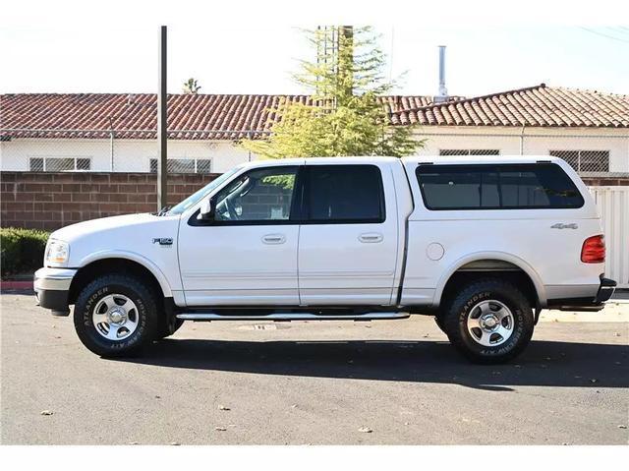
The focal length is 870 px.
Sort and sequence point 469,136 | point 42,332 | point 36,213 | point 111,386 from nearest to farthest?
1. point 111,386
2. point 42,332
3. point 36,213
4. point 469,136

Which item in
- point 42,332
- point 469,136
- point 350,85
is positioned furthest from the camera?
point 469,136

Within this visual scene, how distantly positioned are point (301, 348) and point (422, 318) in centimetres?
315

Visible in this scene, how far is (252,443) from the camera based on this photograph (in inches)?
235

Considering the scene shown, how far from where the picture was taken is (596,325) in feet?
38.5

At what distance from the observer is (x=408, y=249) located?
29.2ft

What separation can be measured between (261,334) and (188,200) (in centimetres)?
232

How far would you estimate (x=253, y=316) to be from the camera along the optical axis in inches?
355

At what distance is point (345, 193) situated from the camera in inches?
360

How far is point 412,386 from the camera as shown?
7.87m

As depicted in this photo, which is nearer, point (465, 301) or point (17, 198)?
point (465, 301)

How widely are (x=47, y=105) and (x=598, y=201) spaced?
74.1ft

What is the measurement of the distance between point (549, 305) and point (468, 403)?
2.28 metres

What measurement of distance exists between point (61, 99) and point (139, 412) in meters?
27.7

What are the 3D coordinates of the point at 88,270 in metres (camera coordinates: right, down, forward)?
(-2.39, 0.38, 9.23)

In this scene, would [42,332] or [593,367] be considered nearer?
[593,367]

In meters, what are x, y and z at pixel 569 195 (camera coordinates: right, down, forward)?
(2.65, -0.42, 9.04)

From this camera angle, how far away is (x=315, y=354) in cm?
959

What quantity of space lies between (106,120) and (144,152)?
172 inches

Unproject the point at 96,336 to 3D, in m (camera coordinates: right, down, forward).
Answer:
(-2.28, 1.06, 9.11)

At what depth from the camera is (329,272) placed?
891cm

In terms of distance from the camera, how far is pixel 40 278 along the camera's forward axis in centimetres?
917

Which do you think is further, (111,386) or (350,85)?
(350,85)
